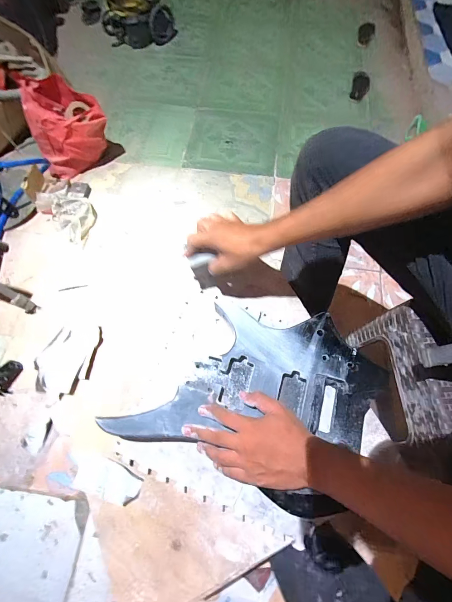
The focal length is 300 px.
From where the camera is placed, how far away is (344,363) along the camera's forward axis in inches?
17.92

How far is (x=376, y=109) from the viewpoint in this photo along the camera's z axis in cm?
137.3

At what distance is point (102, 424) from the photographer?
42.6 centimetres

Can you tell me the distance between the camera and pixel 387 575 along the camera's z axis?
404mm

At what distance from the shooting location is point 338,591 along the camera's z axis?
343mm

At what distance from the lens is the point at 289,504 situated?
15.38 inches

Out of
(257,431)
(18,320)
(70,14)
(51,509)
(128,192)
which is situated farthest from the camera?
(70,14)

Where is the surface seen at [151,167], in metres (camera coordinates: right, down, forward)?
(-0.310, -0.556, 1.251)

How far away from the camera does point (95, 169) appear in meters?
1.223

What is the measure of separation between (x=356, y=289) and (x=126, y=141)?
3.732ft

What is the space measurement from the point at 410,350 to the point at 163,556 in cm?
48.1

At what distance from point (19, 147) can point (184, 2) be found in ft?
4.294

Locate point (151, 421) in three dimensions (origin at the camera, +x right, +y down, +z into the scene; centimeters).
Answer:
(-10.7, 17.3, 42.8)

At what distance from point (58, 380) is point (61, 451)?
0.478m

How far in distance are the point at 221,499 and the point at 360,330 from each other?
0.432 m

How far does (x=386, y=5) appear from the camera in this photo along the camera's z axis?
1.638 meters

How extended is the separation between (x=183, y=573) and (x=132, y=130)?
151.8cm

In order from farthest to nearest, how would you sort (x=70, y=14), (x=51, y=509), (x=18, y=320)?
(x=70, y=14)
(x=18, y=320)
(x=51, y=509)

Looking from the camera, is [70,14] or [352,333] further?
[70,14]

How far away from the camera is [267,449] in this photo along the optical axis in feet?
1.246

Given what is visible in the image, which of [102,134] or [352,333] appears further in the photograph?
[102,134]

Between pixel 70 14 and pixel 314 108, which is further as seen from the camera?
pixel 70 14

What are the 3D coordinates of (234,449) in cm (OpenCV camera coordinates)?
(1.1, 19.5, 39.0)
